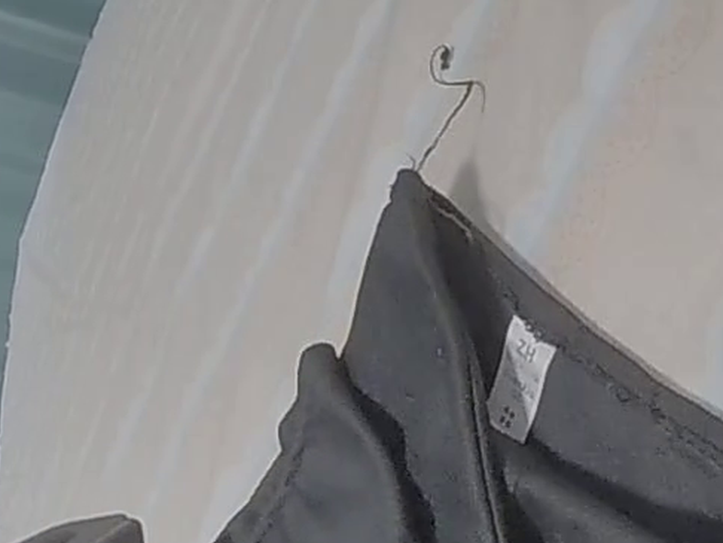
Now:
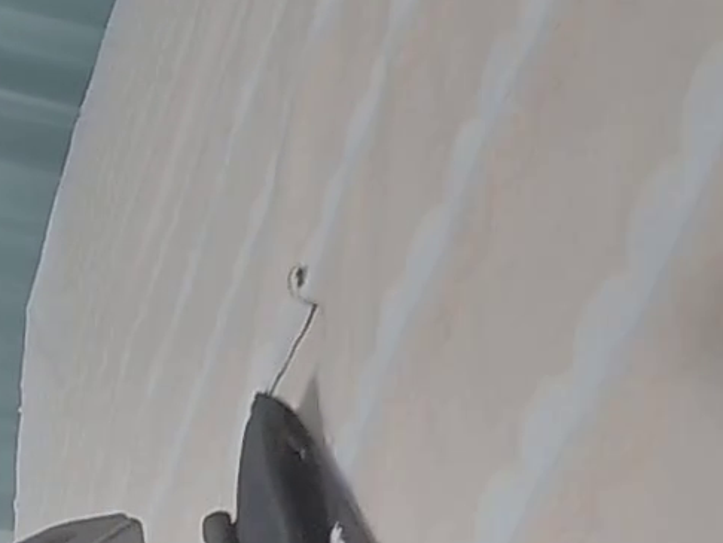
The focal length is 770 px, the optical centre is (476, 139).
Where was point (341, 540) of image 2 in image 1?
[526, 333]
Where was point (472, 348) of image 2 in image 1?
out of view
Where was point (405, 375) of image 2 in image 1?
[631, 110]
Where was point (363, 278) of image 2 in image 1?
[553, 27]
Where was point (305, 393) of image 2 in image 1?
[458, 178]
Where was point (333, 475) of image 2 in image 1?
[508, 260]
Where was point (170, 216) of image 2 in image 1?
[228, 75]
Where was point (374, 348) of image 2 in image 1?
[576, 95]
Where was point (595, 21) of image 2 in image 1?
out of view
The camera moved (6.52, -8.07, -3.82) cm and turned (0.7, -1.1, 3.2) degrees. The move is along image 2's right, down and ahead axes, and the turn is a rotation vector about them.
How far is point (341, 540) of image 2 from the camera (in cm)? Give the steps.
In image 1: (526, 333)
Lens distortion: too large to triangulate
Estimated depth ≈ 23.7 cm
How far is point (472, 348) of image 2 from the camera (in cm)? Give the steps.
In image 1: out of view, so can't triangulate
Estimated depth ≈ 21.0 cm
